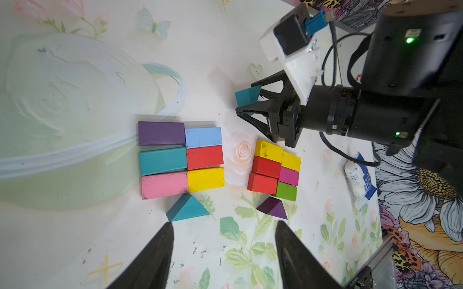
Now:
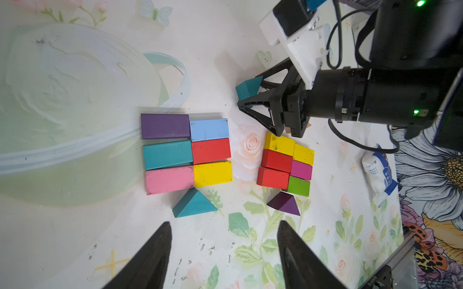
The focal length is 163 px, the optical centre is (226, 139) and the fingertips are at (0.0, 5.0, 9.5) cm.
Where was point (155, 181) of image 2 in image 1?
[150, 187]
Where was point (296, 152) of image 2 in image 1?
[284, 159]
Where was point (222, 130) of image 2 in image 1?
[215, 138]
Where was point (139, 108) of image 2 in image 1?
[137, 116]
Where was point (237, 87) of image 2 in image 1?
[236, 94]
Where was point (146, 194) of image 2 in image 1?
[142, 199]
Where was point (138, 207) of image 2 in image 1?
[133, 212]
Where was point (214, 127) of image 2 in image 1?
[208, 135]
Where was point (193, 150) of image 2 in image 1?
[187, 156]
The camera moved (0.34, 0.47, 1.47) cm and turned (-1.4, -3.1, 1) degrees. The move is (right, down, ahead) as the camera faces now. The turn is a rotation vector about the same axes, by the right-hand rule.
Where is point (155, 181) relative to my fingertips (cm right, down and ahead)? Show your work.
Same point in image 1: (150, 187)
Lens distortion: small
With the camera's turn undone = (150, 187) rotated by (1.4, 3.1, -1) degrees = (162, 183)
Shift in x = 162 - 155 = 7 px, too small to triangulate
Estimated depth ≈ 20.3 cm
Right of the camera ≈ -8.9 cm
Down from the camera ≈ 4.9 cm
Offset = (right, down, depth) - fingertips = (-8.9, 4.9, 20.3) - (0.0, 5.0, 9.5) = (-8.9, -0.1, 10.8) cm
Is that point where the fingertips would close? no
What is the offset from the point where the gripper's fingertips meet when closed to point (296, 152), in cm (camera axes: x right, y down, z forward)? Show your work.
Same point in image 1: (284, 159)
Lens distortion: small
With the camera's turn undone = (284, 159) rotated by (1.4, 3.1, -1) degrees = (294, 154)
Shift in x = 294 - 296 = -2 px, too small to triangulate
Estimated depth ≈ 31.7 cm
Right of the camera ≈ 13.7 cm
Down from the camera ≈ 2.4 cm
Offset = (right, down, depth) - fingertips = (13.7, 2.4, 31.7) - (0.0, 5.0, 9.5) = (13.7, -2.6, 22.2) cm
Is that point where the fingertips would close? no
